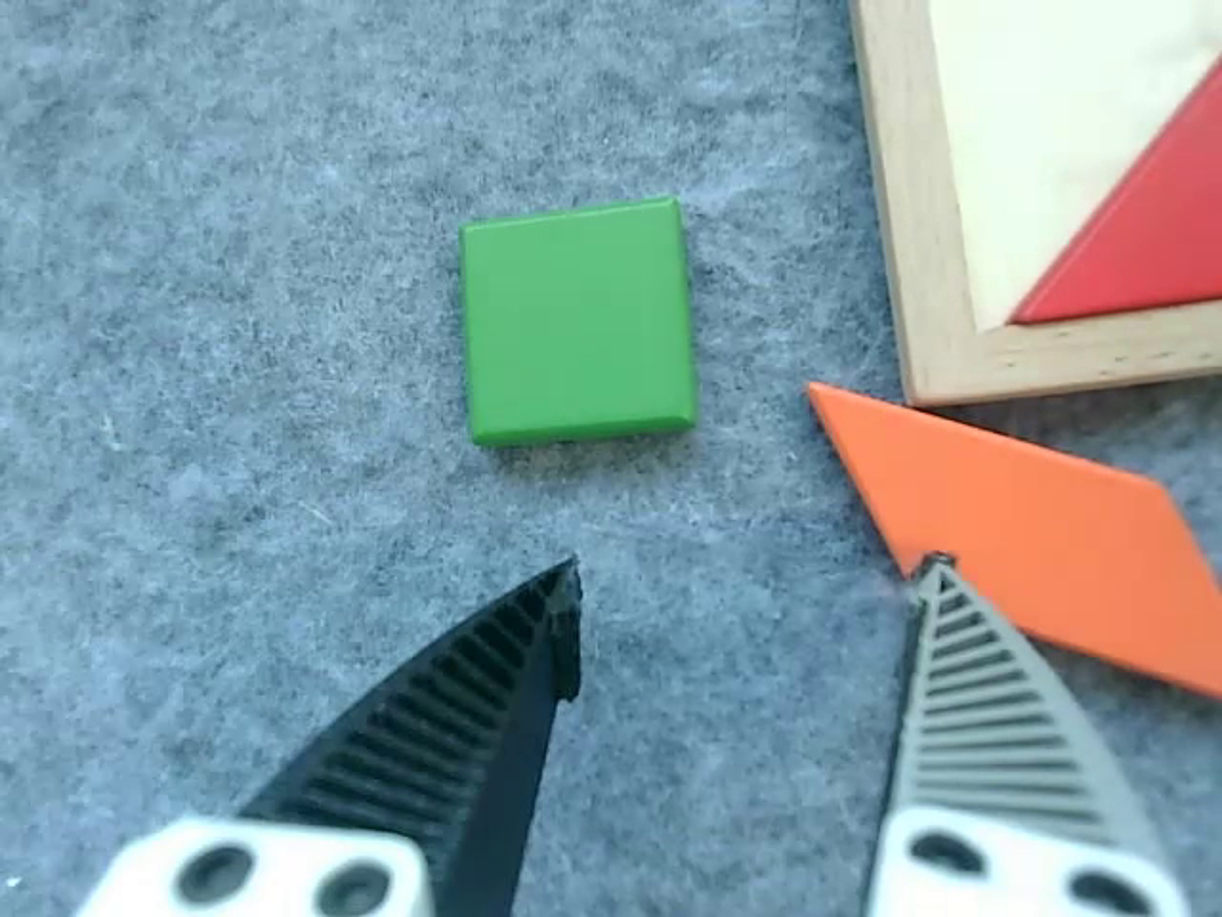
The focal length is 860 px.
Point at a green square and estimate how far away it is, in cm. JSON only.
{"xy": [577, 318], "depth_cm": 12.9}
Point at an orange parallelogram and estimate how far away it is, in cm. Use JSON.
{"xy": [1041, 545], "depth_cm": 11.7}
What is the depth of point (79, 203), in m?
0.15
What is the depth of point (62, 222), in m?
0.15
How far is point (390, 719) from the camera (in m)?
0.10
